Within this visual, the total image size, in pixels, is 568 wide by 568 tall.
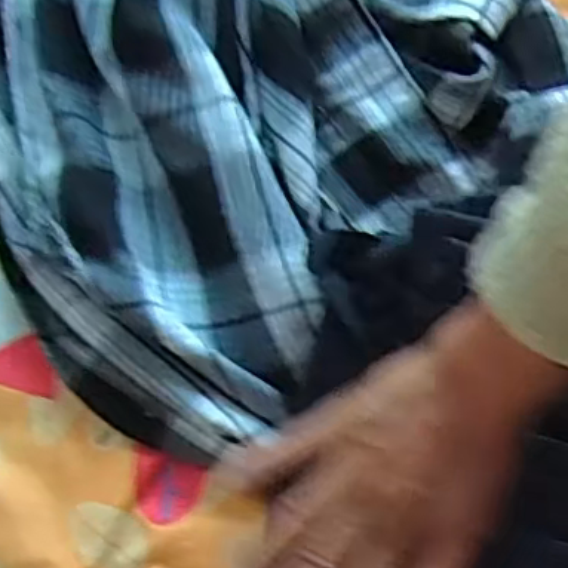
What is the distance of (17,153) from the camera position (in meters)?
0.517

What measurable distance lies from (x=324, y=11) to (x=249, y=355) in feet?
0.654

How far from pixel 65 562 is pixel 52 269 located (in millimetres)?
154

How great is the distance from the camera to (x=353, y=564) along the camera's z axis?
420 mm

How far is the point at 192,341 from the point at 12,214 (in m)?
0.137

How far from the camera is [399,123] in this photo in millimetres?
475

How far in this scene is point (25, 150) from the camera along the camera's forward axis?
1.682 feet

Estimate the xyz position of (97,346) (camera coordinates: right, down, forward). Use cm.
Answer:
(-9.9, 3.3, 48.1)

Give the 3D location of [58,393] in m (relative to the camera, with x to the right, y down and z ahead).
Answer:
(-0.124, 0.060, 0.501)

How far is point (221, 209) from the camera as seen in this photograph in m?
0.464

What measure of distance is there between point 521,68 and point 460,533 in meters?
0.259

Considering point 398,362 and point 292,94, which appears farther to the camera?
point 292,94

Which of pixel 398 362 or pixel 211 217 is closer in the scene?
pixel 398 362

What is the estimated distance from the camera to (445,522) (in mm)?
413

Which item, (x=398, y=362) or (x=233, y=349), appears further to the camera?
(x=233, y=349)

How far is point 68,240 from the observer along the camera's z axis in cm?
47.1

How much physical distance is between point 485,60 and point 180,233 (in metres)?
0.198

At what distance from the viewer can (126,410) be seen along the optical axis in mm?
480

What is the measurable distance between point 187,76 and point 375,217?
13.0cm

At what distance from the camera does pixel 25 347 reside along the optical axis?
512 millimetres

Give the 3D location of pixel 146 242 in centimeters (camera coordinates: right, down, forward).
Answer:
(-7.5, -2.4, 48.7)
